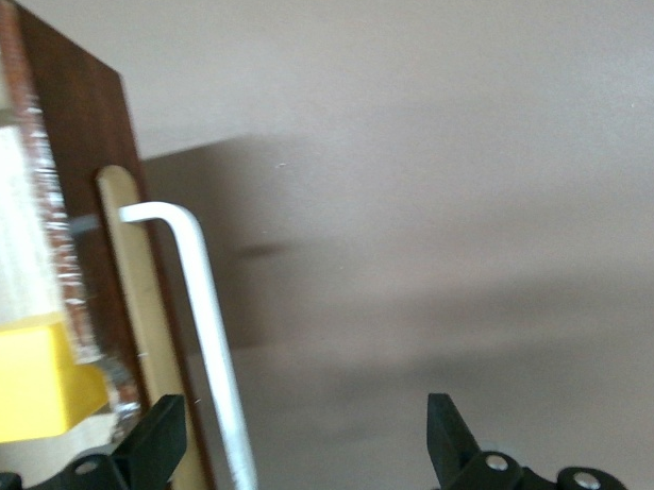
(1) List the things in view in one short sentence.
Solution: There is a dark brown panel with a pale strip and a bent white handle, a yellow object, two black gripper fingers and a plain grey surface.
(2) Could you estimate how far pixel (639, 155) is from the camera? Reply in plain English.
Solution: About 311 mm.
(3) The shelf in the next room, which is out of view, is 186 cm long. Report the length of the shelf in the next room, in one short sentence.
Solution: The shelf in the next room is 186 cm long.
(4) Depth estimate for pixel (19, 170), please. Reply in plain English.
Solution: About 249 mm.
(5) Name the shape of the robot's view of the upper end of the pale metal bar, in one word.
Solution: Curved
(6) Estimate depth: the block at pixel (30, 375). Reply in plain English.
Solution: It's about 182 mm away.
(7) Tell which is farther away: pixel (434, 463) or the handle at pixel (205, 328). Reply in plain English.
Solution: The handle at pixel (205, 328), I'd say.
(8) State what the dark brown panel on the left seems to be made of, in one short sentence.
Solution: It seems to be made of wood.
